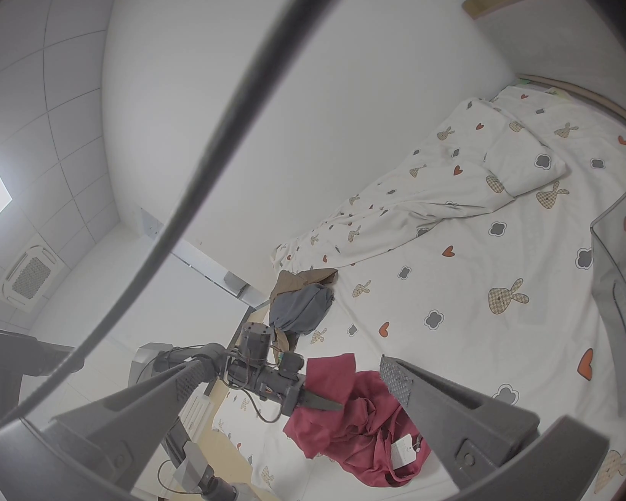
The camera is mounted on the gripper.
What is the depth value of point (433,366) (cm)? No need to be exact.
approx. 32 cm

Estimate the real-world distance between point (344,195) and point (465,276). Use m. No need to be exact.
approx. 0.94 m

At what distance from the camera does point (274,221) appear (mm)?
approx. 1560 mm

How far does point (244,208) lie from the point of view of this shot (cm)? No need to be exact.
approx. 155 cm

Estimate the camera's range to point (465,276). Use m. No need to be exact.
approx. 0.39 m

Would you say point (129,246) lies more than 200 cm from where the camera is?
yes

